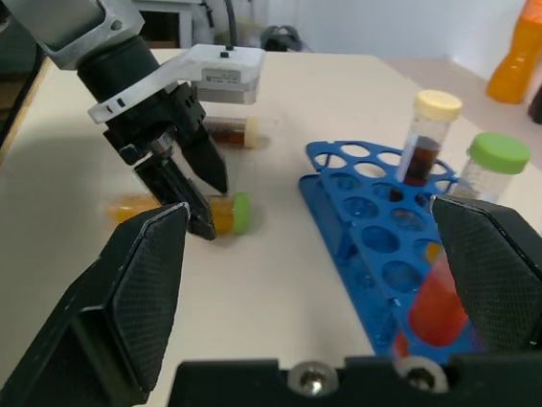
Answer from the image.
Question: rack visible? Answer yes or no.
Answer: yes

